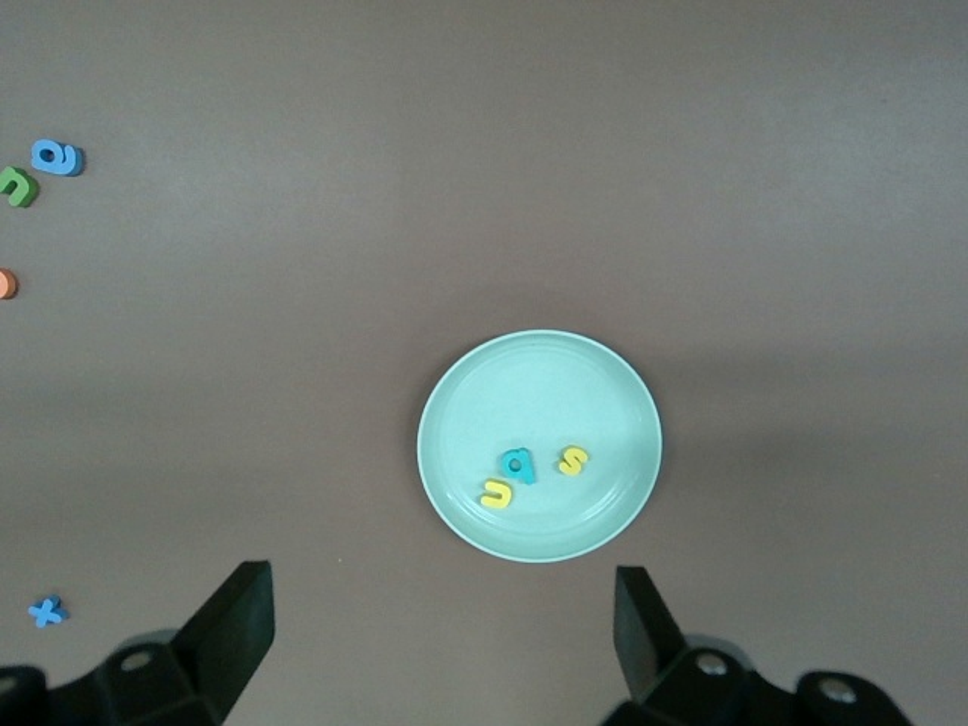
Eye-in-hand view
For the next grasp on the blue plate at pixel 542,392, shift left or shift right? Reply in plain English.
Relative to my fingers, the blue plate at pixel 542,392 is on my right.
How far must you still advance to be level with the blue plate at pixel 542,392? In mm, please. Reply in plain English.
Counting only the direction the gripper points, the blue plate at pixel 542,392 is ahead of the jaw tips by 326 mm.
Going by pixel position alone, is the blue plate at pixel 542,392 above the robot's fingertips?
Yes.
